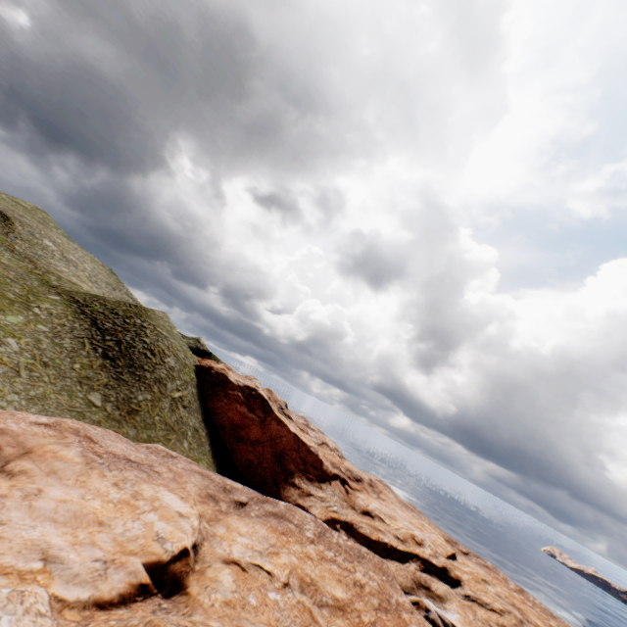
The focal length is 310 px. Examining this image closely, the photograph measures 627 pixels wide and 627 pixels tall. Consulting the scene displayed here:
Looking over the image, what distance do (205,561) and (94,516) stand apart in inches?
272

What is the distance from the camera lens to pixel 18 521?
14.0m

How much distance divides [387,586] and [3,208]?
77.8m

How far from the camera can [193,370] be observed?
42281 mm

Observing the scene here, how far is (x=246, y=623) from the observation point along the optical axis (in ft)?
52.8

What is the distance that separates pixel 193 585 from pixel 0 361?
68.8 ft

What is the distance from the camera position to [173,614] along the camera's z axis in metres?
14.3

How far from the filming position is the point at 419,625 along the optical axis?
22359 mm

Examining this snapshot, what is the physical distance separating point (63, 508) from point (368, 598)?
20.9 m

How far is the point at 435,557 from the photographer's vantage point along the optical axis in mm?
37812

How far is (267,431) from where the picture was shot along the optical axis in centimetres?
4141

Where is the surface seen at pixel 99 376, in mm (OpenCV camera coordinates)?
(-20239, 5974, 29641)

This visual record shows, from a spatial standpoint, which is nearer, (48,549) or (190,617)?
(48,549)

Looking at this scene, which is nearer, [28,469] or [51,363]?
[28,469]

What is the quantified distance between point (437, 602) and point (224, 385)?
3170 centimetres

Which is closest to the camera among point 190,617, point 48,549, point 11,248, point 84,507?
point 48,549

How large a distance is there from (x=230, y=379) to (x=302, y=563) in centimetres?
2519

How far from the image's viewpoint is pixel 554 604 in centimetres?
7981

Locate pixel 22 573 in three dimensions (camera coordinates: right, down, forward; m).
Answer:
(-11.14, 9.94, 11.98)

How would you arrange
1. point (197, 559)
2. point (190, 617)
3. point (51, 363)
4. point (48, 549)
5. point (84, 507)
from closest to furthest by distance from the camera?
point (48, 549) → point (190, 617) → point (84, 507) → point (197, 559) → point (51, 363)

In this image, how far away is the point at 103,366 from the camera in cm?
3078

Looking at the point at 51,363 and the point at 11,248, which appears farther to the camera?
the point at 11,248

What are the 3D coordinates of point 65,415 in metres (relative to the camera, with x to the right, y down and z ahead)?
(-18.89, 7.79, 23.84)
